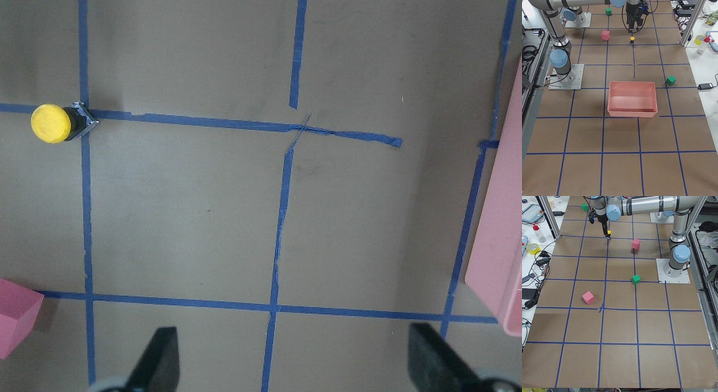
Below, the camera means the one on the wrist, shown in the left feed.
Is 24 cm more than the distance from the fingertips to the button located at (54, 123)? No
